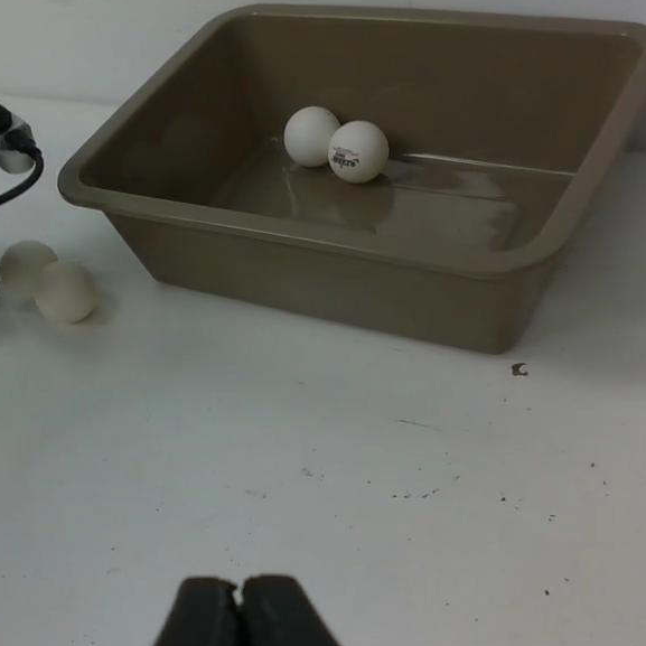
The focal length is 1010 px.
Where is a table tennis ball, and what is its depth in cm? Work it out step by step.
Location: (314, 123)
Endpoints: (300, 163), (318, 107)
Apparent size = sqrt((318 - 300)^2 + (163 - 107)^2) = 59 px
Physical size ≈ 4.0 cm
Depth = focal length * physical size / apparent size = 1010 * 4.0 / 59 = 68.5 cm
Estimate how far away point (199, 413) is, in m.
0.578
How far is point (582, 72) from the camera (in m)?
0.604
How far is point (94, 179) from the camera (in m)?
0.629
